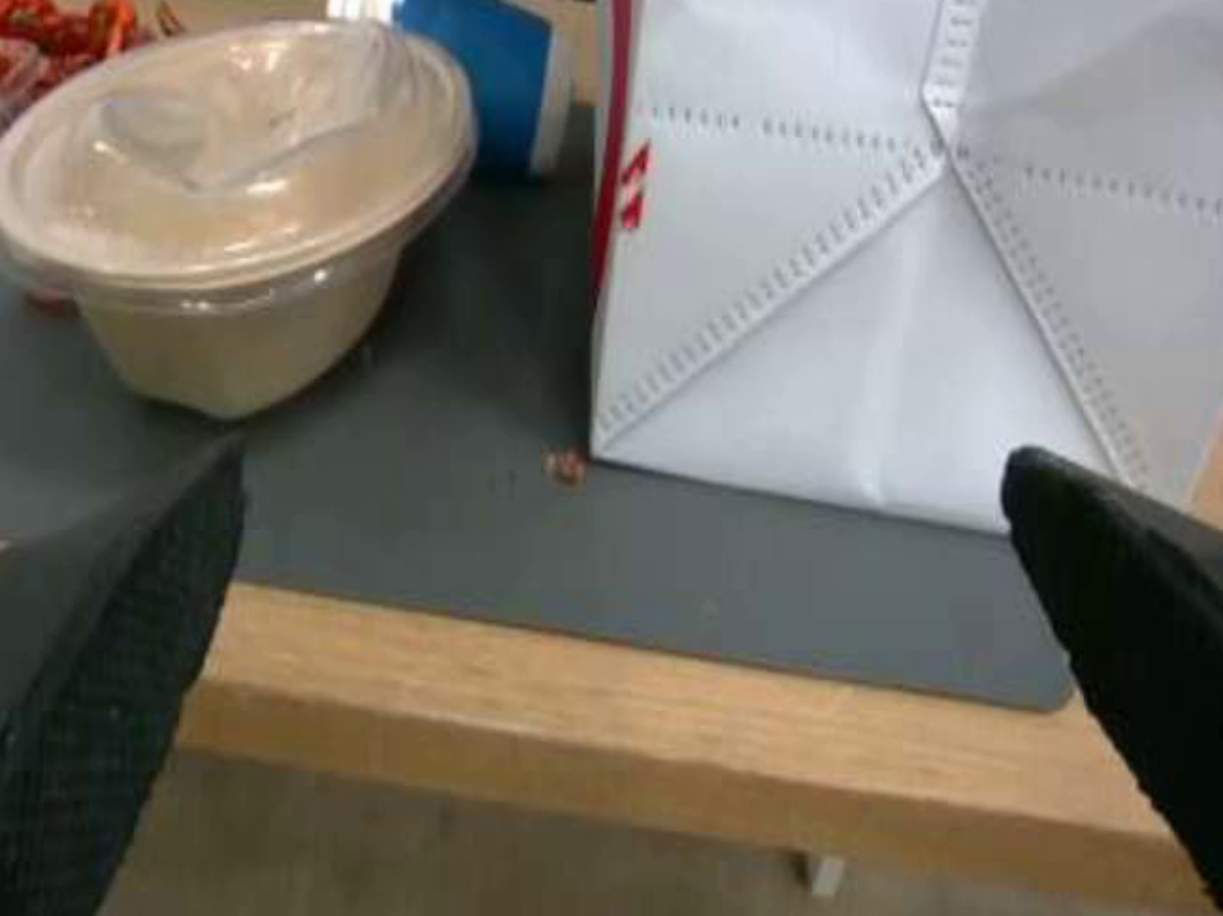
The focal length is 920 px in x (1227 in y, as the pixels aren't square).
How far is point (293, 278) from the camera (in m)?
0.293
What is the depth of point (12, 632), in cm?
8.4
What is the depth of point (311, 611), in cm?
27.9
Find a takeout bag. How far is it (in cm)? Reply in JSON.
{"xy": [956, 121], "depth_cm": 28.4}
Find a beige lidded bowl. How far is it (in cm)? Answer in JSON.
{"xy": [230, 189], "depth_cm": 29.7}
